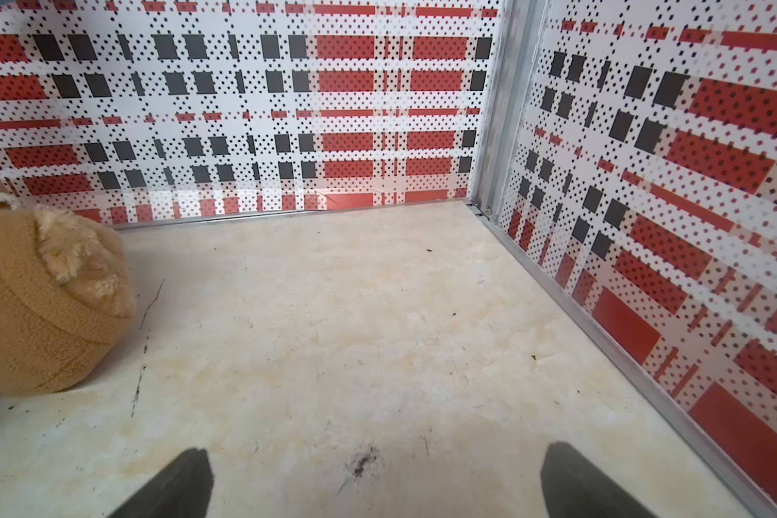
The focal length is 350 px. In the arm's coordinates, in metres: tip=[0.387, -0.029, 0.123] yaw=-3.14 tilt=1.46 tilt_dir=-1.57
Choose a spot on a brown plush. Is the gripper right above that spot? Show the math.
Brown plush: at (13, 302)
Where the gripper would land: below the image
Gap right in the image ~ -0.202 m
Gap up in the image ~ 0.100 m
Image right, in the arm's axes = (cos(yaw), sin(yaw)) = (cos(-3.14), sin(-3.14)) = (-1.000, -0.002)
Image up, in the arm's axes = (-sin(yaw), cos(yaw)) = (0.002, -1.000)
Move = gap right * image right + gap up * image up = -0.202 * (-1.000, -0.002) + 0.100 * (0.002, -1.000) = (0.202, -0.100) m
Goal = tip + move = (0.387, -0.029) + (0.202, -0.100) = (0.589, -0.129) m
Length of the move = sqrt(0.202**2 + (-0.100)**2) = 0.225 m
Lined up (within 0.02 m)? 0.225 >= 0.02, so no
